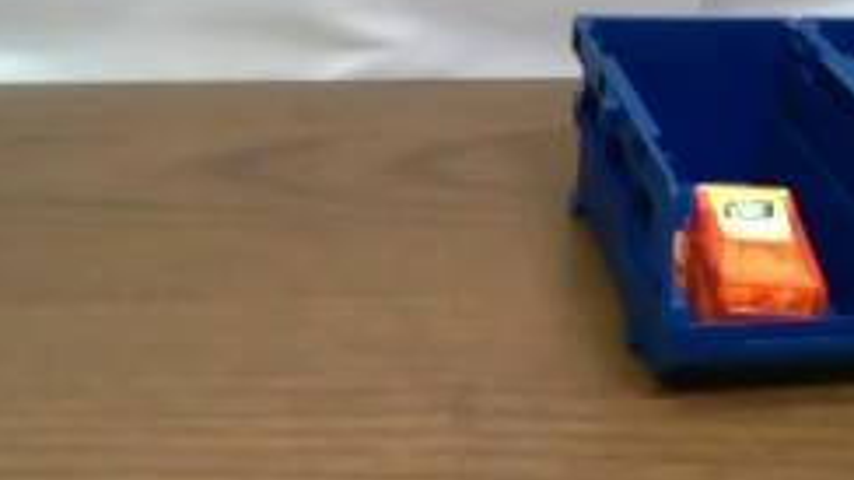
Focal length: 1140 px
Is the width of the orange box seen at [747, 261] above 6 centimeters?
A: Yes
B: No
B: No
